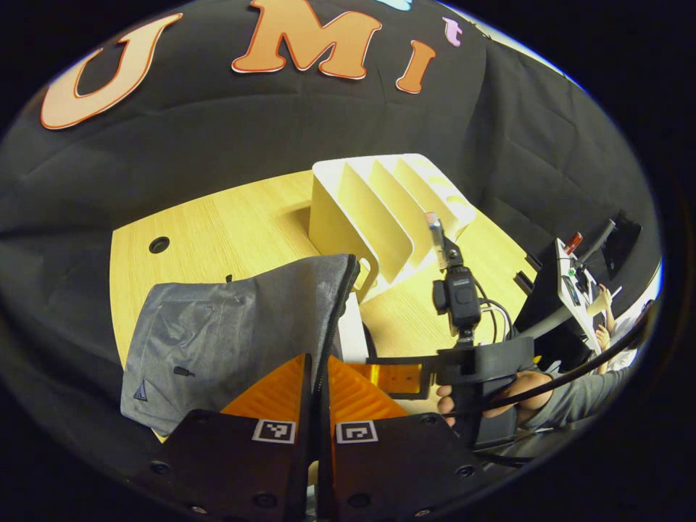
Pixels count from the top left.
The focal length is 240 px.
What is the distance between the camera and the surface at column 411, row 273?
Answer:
20.6 in.
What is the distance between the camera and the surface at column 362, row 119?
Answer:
22.9 in.
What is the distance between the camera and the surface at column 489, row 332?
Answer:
17.9 in.
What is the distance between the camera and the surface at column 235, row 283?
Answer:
13.8 in.
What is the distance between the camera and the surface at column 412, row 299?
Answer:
18.8 in.
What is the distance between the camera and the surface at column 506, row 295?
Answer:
20.4 in.
